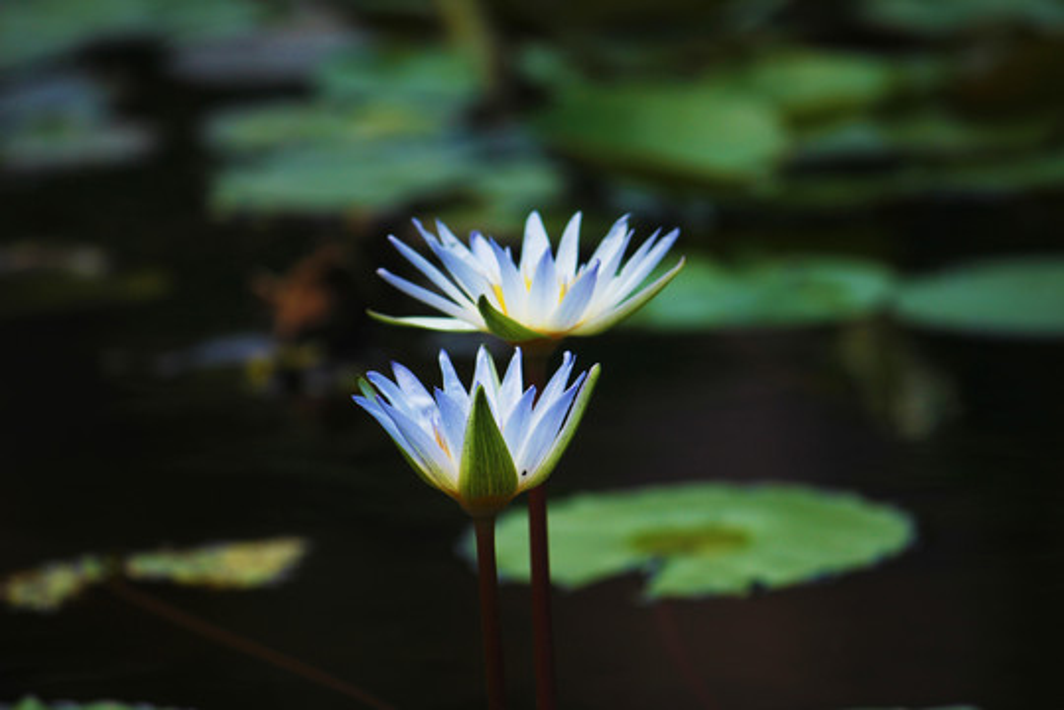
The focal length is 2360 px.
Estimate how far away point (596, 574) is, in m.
1.049
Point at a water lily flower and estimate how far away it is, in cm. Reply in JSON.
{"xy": [534, 281], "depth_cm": 75.2}
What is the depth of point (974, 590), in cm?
101.9
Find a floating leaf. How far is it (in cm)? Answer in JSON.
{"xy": [706, 539], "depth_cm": 107.8}
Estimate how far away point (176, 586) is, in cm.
108.8
